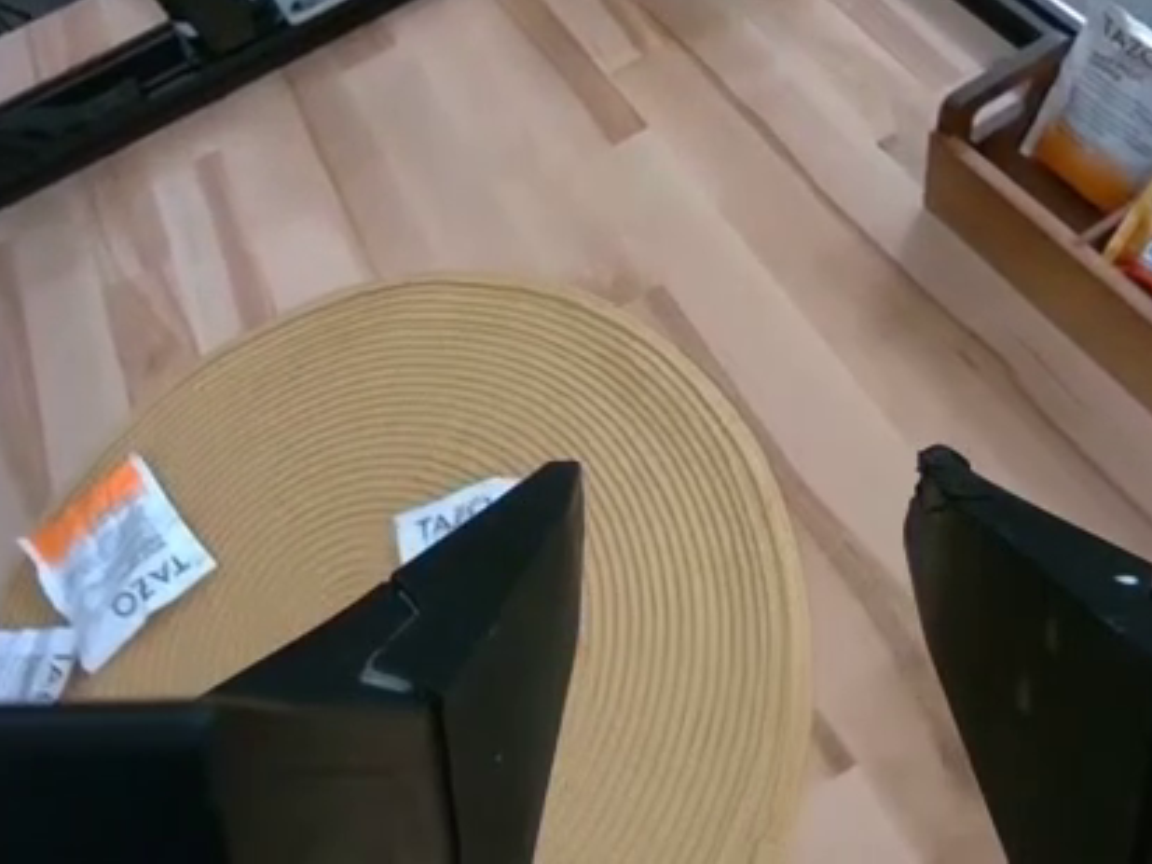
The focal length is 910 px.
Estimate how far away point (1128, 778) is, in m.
0.07
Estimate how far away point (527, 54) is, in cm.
54.4
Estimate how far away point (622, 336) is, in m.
0.42
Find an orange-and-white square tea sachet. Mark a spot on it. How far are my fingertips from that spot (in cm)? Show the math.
Where the fingertips would meet: at (764, 507), depth ≈ 10.9 cm
Orange-and-white square tea sachet: at (116, 555), depth ≈ 40.2 cm
Ahead = object depth − fingertip depth = 40.2 − 10.9 = 29.3 cm
Right of the fingertips ≈ -26.0 cm
Down from the fingertips ≈ 7.2 cm
Total distance = √(ahead² + right² + down²) = √(29.3² + (-26.0)² + 7.2²) = 39.8 cm
